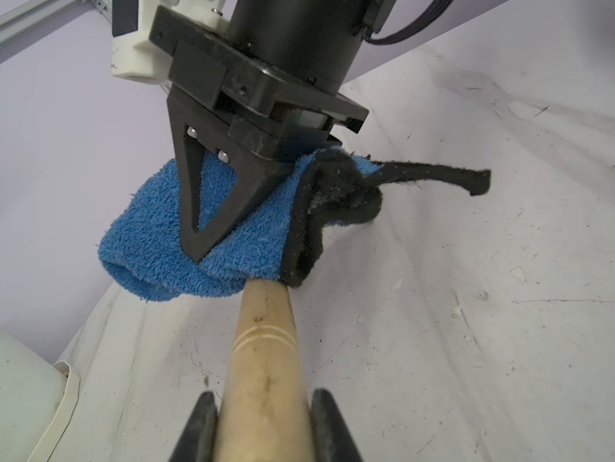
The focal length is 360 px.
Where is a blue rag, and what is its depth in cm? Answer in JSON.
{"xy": [154, 253], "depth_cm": 20.1}
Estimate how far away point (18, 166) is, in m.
0.581
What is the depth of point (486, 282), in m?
0.223
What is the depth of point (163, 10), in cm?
13.7
